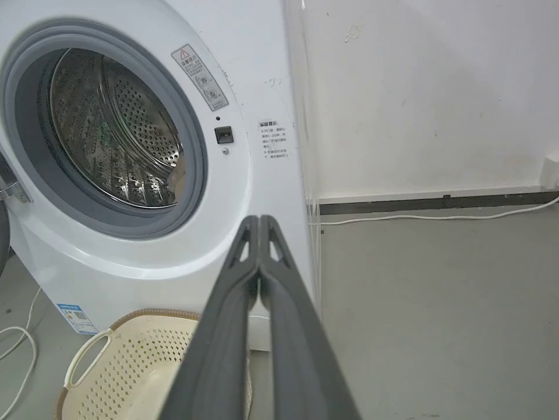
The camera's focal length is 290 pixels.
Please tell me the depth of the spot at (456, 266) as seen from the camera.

About 75.8 cm from the camera.

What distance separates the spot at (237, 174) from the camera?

About 39.4 cm from the camera.

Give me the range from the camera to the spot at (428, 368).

The depth is 55.9 cm.

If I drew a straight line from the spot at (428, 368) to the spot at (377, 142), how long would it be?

Estimated: 58.6 cm.

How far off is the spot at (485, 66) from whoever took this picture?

Somewhere near 73.3 cm.

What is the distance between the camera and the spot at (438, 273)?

74.6 cm, roughly.

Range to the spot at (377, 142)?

Approximately 86.5 cm.

